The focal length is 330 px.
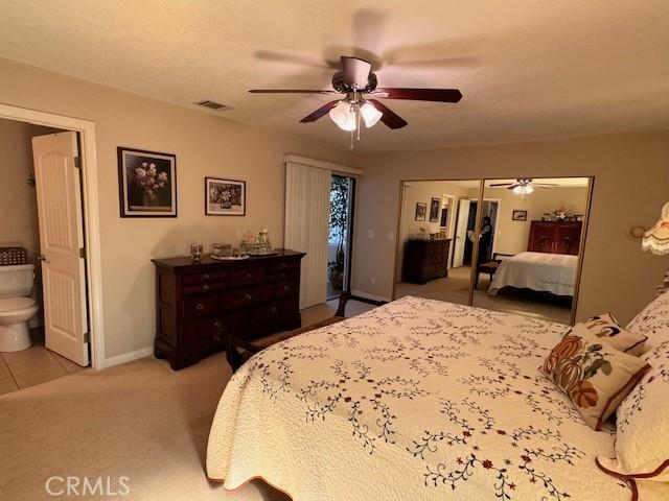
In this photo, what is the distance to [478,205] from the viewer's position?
452 cm

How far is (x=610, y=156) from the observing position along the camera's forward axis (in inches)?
142

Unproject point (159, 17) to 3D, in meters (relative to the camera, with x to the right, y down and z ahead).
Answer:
(-0.88, -1.18, 1.68)

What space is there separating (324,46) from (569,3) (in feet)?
3.88

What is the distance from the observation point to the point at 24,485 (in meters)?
1.74

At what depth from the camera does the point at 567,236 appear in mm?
3957

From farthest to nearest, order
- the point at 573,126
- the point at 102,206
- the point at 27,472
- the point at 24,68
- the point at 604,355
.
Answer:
1. the point at 573,126
2. the point at 102,206
3. the point at 24,68
4. the point at 27,472
5. the point at 604,355

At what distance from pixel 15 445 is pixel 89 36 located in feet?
8.07

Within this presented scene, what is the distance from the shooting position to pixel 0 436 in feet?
6.79

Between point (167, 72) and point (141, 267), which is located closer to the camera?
point (167, 72)

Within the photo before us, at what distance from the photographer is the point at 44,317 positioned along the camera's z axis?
3316 millimetres

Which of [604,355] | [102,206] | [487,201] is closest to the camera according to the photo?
[604,355]

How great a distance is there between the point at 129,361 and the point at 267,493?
2.05 m

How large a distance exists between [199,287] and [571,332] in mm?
2787

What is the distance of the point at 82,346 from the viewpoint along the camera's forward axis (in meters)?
2.92

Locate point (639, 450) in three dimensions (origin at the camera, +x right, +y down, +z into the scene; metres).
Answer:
(0.89, 0.59, 0.98)

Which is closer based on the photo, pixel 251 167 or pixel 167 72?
pixel 167 72

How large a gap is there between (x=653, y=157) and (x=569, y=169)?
0.71m

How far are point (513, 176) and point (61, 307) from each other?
5099 millimetres

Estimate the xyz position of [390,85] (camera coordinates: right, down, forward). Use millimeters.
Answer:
(416, -1232, 2482)

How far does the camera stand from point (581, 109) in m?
2.83

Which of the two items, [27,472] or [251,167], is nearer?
[27,472]

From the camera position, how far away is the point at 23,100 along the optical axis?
2.33 m
